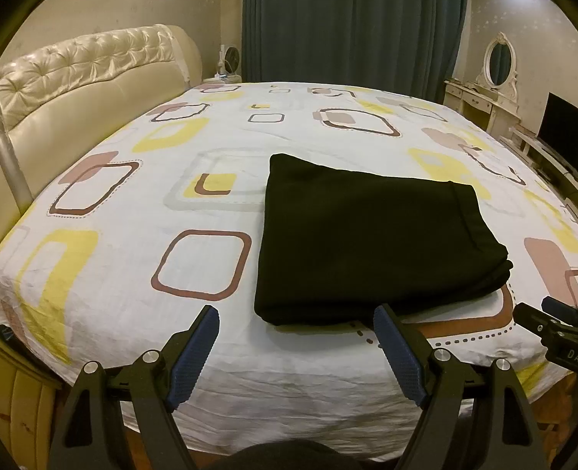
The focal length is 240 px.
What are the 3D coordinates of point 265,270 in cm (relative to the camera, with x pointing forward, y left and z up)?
(17.9, 1.8, -2.7)

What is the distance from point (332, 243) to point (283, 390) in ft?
0.441

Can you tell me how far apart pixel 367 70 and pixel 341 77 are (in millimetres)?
348

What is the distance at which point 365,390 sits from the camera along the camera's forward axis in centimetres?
15.9

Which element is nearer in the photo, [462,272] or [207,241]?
[462,272]

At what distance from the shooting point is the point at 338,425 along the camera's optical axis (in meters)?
0.146

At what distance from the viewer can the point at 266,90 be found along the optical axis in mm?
1095

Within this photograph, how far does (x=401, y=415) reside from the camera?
0.146 m

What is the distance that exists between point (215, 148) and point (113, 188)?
254 millimetres

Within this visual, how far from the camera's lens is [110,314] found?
0.197 m

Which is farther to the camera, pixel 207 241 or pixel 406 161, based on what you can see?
pixel 406 161

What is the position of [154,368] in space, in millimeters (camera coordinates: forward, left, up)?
(63, 48, -46)

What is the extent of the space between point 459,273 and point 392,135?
547mm

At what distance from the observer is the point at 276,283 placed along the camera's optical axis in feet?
0.561

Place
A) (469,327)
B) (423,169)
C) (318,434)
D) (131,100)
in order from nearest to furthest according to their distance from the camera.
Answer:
(318,434) → (469,327) → (423,169) → (131,100)

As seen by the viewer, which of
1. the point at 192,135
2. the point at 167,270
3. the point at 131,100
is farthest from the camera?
the point at 131,100

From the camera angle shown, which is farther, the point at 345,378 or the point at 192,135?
the point at 192,135

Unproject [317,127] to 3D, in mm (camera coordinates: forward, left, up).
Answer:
(596, -76, 295)

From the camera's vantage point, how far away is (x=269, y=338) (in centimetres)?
19.2

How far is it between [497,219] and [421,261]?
1.055 feet

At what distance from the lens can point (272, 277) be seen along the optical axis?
175mm

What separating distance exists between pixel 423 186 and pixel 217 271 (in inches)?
10.97

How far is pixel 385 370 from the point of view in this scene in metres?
0.167
